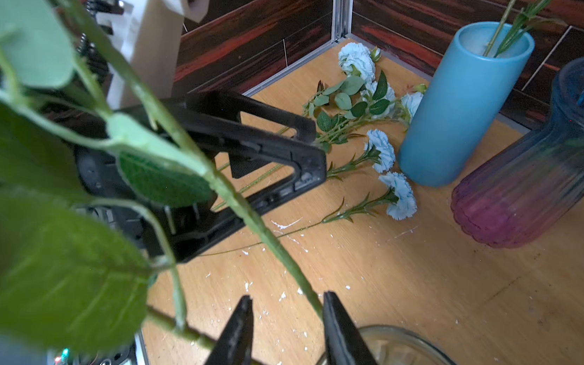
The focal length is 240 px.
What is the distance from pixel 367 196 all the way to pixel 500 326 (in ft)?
0.718

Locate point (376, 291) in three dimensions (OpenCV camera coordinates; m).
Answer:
(0.119, 0.143, 0.347)

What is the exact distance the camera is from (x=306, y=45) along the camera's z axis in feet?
2.213

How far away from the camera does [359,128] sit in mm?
491

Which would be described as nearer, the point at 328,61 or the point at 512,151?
the point at 512,151

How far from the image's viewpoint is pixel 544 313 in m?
0.313

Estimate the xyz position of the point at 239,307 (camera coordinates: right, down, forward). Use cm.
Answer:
(-1.9, 4.3, 8.8)

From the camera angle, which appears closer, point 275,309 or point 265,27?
point 275,309

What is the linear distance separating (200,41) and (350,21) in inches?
16.81

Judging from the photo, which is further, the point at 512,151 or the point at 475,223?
the point at 475,223

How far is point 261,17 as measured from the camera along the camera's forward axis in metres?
0.551

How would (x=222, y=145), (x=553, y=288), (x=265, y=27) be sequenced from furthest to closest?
1. (x=265, y=27)
2. (x=553, y=288)
3. (x=222, y=145)

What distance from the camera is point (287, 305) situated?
351 millimetres

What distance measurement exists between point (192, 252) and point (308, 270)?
0.281 m

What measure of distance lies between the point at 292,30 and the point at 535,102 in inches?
20.90

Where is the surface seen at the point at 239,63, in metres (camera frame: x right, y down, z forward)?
(-0.137, -0.289, 0.594)

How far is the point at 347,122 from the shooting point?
48.8 centimetres

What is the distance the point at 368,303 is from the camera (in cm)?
34.1

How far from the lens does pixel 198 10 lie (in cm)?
12.1

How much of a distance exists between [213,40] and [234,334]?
59.1cm

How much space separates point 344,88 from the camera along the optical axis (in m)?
0.505

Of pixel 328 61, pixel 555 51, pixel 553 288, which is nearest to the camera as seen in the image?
pixel 553 288

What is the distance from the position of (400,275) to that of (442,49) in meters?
0.458
